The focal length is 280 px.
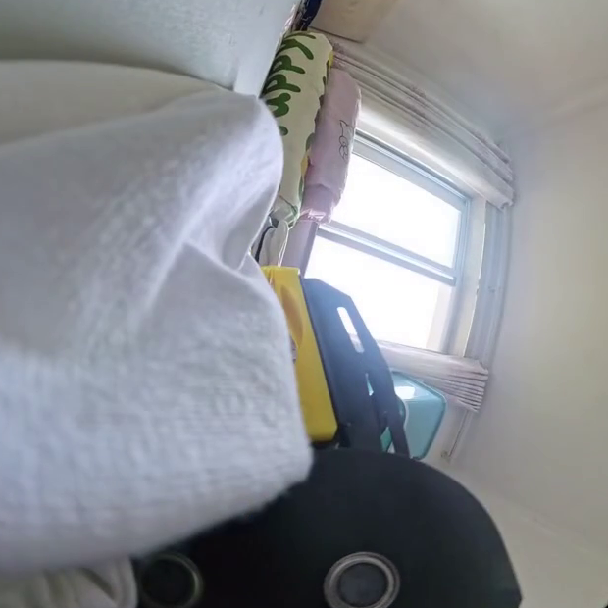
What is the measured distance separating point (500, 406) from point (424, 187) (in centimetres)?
269.8

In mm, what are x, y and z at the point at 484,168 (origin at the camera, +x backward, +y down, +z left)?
(-2658, -1506, -2211)

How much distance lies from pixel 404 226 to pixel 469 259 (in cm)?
105.5

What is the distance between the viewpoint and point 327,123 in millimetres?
1461

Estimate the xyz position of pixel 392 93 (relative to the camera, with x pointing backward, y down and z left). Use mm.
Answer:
(-2169, -2029, -952)

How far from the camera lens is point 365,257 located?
278.5cm

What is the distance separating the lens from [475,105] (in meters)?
2.541

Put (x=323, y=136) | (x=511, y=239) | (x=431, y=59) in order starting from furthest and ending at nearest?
(x=511, y=239) > (x=431, y=59) > (x=323, y=136)

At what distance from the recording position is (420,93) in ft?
7.416

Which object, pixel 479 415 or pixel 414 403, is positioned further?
pixel 479 415

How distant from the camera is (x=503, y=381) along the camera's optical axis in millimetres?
2714

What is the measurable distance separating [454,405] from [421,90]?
349.4 centimetres

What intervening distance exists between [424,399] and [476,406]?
4.652ft

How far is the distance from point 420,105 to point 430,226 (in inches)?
54.47

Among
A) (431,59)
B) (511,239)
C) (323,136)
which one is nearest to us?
(323,136)

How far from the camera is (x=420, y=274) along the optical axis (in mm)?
3004

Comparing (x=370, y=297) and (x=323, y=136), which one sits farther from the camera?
(x=370, y=297)

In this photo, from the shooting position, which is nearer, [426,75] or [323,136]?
[323,136]

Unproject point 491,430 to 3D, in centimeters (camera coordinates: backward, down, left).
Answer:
(-268.1, 151.5, -219.1)

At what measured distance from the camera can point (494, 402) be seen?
2750mm

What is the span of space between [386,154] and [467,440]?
351.3 cm

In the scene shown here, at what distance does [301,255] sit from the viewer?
7.776ft

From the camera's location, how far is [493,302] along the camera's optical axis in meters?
2.998
